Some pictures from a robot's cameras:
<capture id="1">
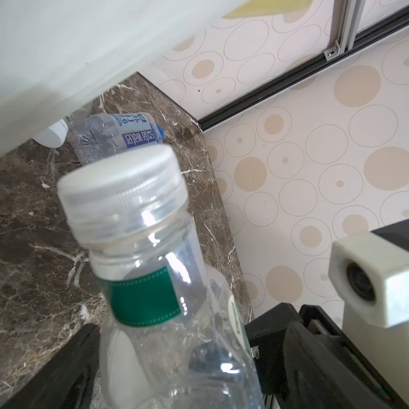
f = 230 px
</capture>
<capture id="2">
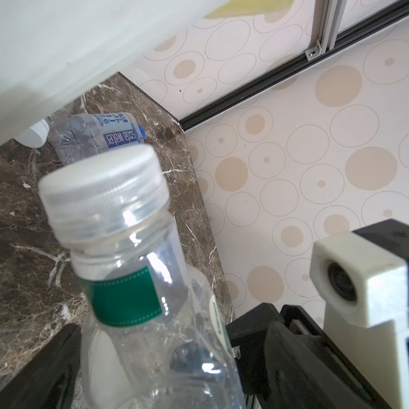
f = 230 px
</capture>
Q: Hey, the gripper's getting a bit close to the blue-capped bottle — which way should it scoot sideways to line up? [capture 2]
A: left
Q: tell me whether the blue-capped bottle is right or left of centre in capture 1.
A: left
